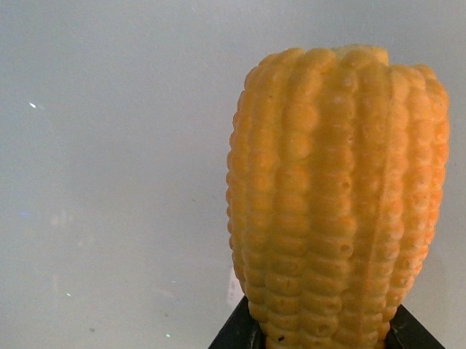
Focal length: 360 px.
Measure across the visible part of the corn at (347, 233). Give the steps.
Physical size ≈ 4.2 cm
Edges: (229, 233), (433, 233)
Size in pixels = 433 - 229 = 204 px
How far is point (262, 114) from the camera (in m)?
0.067
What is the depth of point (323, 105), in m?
0.065
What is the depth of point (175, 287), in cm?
18.6
